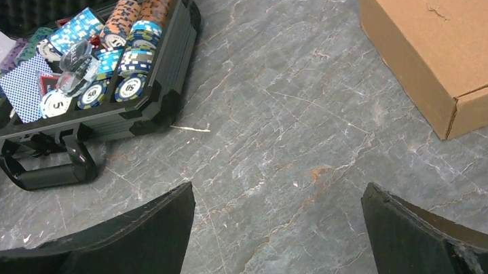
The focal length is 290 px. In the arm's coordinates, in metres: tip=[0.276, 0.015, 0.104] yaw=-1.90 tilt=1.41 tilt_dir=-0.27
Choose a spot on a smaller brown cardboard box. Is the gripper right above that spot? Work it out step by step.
Smaller brown cardboard box: at (473, 46)
Going straight down, the gripper lands at: (321, 234)
Offset right in the picture ≈ 0.128 m
Offset up in the picture ≈ 0.107 m
Picture right, in the arm's axes = (cos(yaw), sin(yaw)) = (cos(-1.90), sin(-1.90)) = (-0.323, -0.946)
Picture up, in the arm's axes = (-sin(yaw), cos(yaw)) = (0.946, -0.323)
Move = offset right × picture right + offset up × picture up = 0.128 × (-0.323, -0.946) + 0.107 × (0.946, -0.323) = (0.060, -0.156) m
Target = tip + move = (0.276, 0.015) + (0.060, -0.156) = (0.336, -0.141) m
Distance to move = √(0.060² + (-0.156)²) = 0.167 m
Lined up (within 0.02 m)? 0.167 ≥ 0.02, so no
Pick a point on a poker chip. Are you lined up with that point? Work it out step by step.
Poker chip: at (129, 89)
Going straight down, the gripper lands at: (321, 234)
Offset right in the picture ≈ -0.188 m
Offset up in the picture ≈ 0.160 m
Picture right, in the arm's axes = (cos(yaw), sin(yaw)) = (cos(-1.90), sin(-1.90)) = (-0.323, -0.946)
Picture up, in the arm's axes = (-sin(yaw), cos(yaw)) = (0.946, -0.323)
Move = offset right × picture right + offset up × picture up = -0.188 × (-0.323, -0.946) + 0.160 × (0.946, -0.323) = (0.212, 0.126) m
Target = tip + move = (0.276, 0.015) + (0.212, 0.126) = (0.488, 0.141) m
Distance to move = √(0.212² + 0.126²) = 0.247 m
Lined up (within 0.02 m)? 0.247 ≥ 0.02, so no
